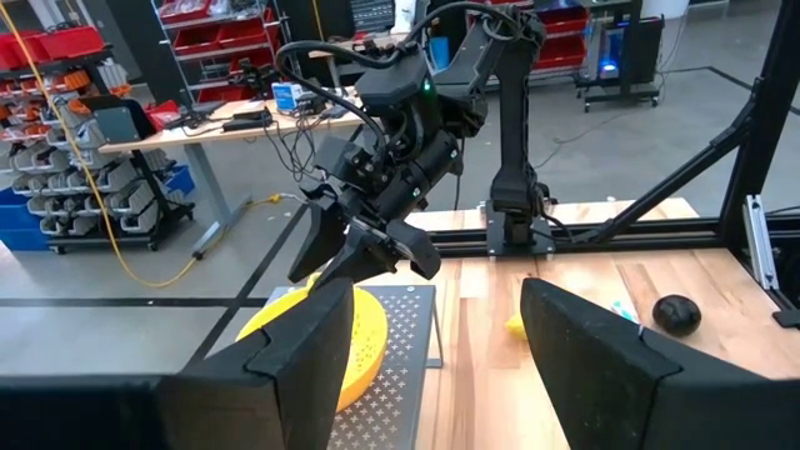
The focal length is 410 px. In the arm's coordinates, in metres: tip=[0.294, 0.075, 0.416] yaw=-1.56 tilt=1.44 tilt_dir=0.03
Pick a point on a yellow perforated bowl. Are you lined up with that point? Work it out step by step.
Yellow perforated bowl: at (370, 324)
Spot straight below the gripper: below the image
Offset right in the image ≈ -0.074 m
Offset up in the image ≈ 0.214 m
Image right, in the arm's axes = (cos(yaw), sin(yaw)) = (cos(-1.56), sin(-1.56)) = (0.011, -1.000)
Image up, in the arm's axes = (-sin(yaw), cos(yaw)) = (1.000, 0.011)
Move = offset right · image right + offset up · image up = -0.074 · (0.011, -1.000) + 0.214 · (1.000, 0.011) = (0.213, 0.076) m
Target = tip + move = (0.294, 0.075) + (0.213, 0.076) = (0.507, 0.151) m
Distance to move = √(0.213² + 0.076²) = 0.226 m
Lined up (within 0.02 m)? 0.226 ≥ 0.02, so no
